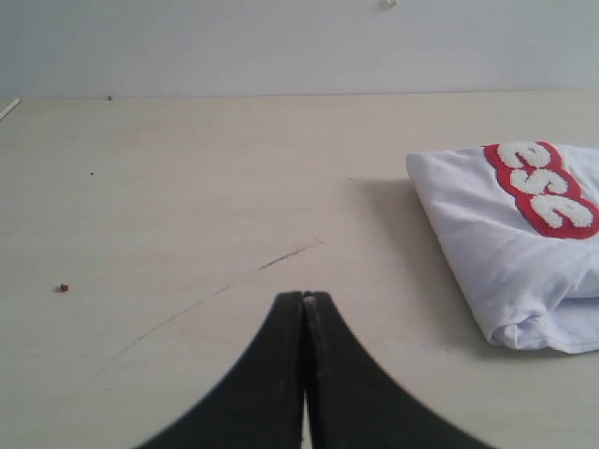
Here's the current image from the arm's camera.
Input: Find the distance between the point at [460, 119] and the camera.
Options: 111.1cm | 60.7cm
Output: 60.7cm
